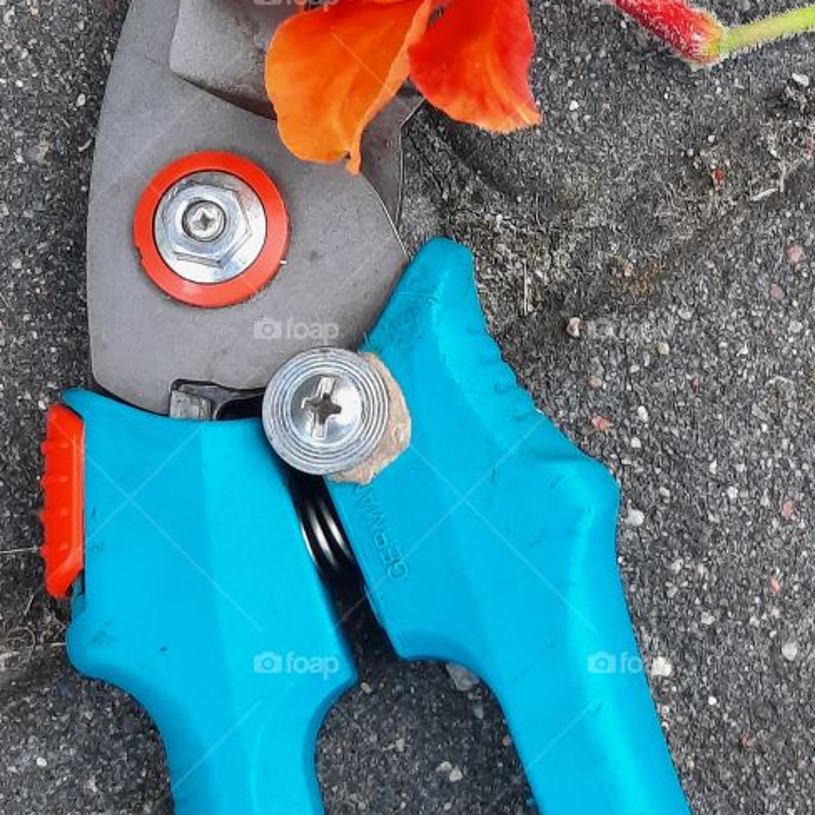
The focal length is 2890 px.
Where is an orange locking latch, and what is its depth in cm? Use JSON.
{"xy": [62, 498], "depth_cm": 33.0}
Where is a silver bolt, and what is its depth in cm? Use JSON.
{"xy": [328, 411], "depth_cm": 32.6}
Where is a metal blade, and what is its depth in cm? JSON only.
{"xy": [221, 122], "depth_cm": 33.3}
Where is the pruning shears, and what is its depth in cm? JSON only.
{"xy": [478, 590], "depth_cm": 32.6}
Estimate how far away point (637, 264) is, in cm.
36.6
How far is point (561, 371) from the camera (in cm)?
36.2
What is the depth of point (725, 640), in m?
0.360
